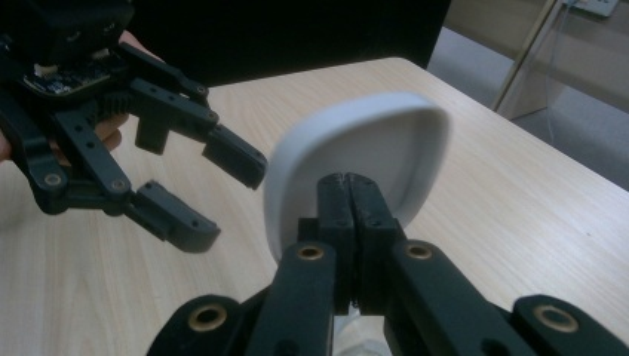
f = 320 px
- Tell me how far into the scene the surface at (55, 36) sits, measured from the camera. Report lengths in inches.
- 5.3 in
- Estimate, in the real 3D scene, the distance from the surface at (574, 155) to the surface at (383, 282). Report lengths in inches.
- 77.3 in
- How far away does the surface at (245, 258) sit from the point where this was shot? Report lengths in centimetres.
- 26.0 cm
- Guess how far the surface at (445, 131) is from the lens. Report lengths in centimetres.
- 11.9 cm
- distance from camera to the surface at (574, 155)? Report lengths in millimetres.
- 1571 mm
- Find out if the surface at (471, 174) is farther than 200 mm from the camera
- Yes
